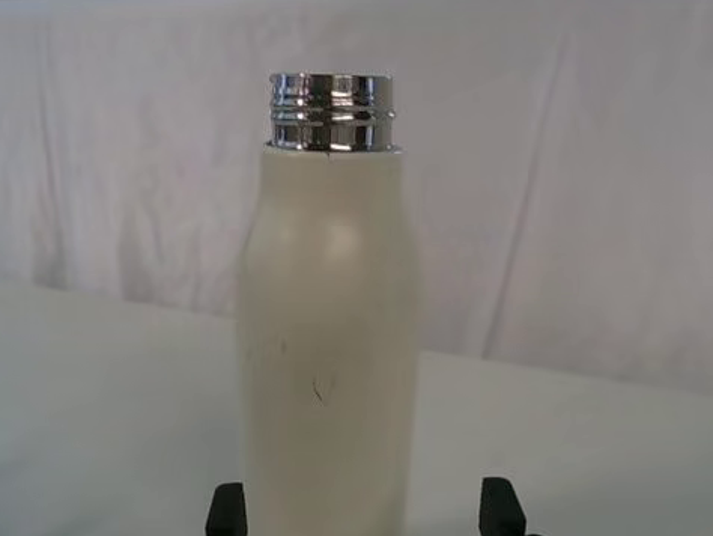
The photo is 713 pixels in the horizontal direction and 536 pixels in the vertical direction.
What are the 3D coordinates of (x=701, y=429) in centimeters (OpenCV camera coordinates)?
(24.8, 11.6, 42.2)

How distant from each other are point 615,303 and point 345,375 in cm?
41.5

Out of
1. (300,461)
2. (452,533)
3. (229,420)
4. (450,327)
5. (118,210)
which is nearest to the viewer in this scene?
(300,461)

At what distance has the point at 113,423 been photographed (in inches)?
15.75

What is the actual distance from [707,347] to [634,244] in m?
0.112

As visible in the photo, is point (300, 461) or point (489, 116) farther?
point (489, 116)

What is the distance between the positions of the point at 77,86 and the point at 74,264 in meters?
0.210

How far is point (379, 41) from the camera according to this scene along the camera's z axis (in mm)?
538

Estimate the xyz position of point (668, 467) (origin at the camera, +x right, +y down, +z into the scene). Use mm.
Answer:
(201, 129, 377)

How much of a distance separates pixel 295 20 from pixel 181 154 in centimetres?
18.4

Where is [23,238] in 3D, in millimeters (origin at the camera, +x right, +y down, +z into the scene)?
(-418, -37, 731)

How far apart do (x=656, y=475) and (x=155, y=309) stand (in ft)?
1.577

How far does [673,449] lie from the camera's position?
397 mm

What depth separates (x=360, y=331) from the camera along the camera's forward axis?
0.183m

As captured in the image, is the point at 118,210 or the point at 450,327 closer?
the point at 450,327

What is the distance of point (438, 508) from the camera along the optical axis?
1.081 ft

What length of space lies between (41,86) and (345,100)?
62.2 centimetres

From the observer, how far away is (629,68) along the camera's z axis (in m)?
0.481

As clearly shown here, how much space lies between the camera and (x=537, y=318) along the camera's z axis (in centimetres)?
54.9

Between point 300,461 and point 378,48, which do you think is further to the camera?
point 378,48

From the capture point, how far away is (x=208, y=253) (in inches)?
25.78

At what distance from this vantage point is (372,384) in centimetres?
18.9

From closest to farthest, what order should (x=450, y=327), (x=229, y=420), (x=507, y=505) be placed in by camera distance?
(x=507, y=505)
(x=229, y=420)
(x=450, y=327)
